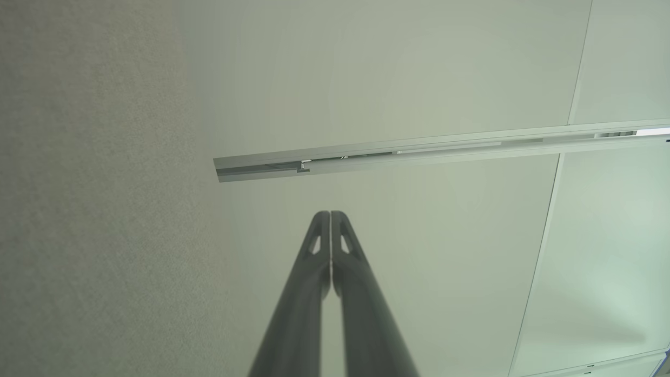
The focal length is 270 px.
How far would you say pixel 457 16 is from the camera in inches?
18.24

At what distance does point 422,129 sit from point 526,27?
248 millimetres

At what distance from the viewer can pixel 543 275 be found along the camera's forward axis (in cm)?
64.6

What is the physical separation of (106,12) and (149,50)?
49mm

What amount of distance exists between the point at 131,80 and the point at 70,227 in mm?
123

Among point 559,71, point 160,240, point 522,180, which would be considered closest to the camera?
point 160,240

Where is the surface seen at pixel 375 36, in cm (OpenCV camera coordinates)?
(7.2, -27.1, 47.8)

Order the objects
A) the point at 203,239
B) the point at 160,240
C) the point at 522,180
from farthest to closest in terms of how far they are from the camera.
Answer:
the point at 522,180 > the point at 203,239 > the point at 160,240

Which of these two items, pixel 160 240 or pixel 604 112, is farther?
pixel 604 112

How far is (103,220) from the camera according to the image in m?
0.162

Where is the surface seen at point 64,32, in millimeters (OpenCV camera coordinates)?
(-159, -92, 147)

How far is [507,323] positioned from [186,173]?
85.1 cm

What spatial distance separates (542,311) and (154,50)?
96.9cm

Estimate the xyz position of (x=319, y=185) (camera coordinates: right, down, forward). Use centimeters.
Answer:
(-3.4, -0.7, 59.7)

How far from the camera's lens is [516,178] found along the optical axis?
1.839 feet

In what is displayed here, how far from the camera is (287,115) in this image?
534mm

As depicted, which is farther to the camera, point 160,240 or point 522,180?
point 522,180

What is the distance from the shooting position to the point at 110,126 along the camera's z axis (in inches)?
6.95

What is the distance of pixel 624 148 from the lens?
0.561m

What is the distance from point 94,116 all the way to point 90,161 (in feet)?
0.099

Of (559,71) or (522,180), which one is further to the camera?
(522,180)

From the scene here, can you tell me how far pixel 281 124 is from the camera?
1.787 ft

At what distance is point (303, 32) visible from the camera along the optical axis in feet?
1.598
